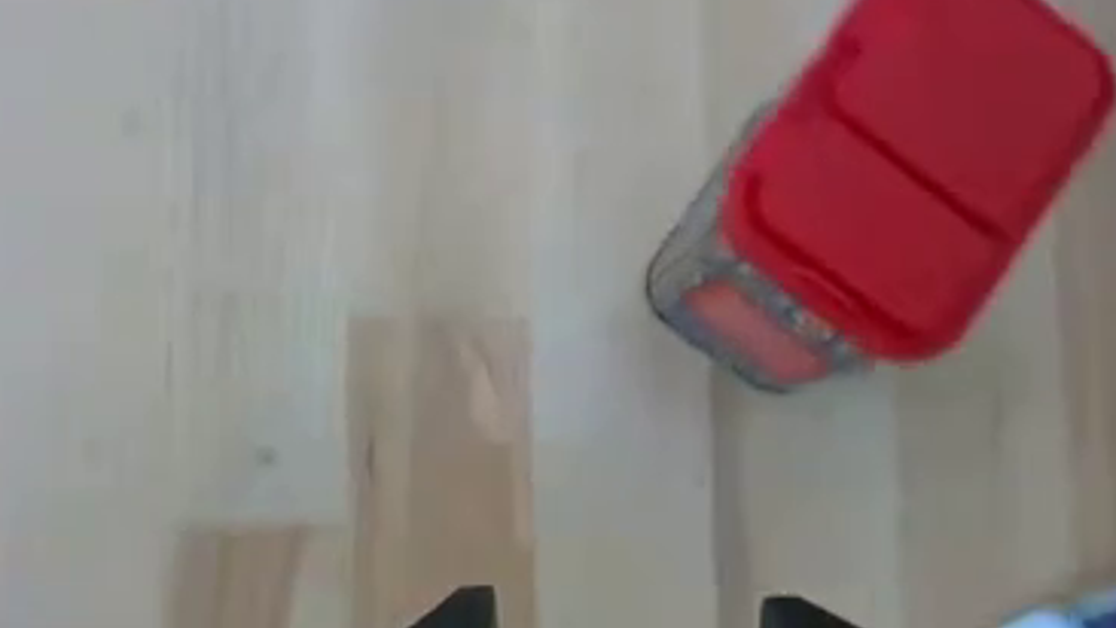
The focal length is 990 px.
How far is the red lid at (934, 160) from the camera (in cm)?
16.6
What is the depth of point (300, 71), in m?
0.234
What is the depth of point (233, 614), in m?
0.231
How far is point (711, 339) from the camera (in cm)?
22.4
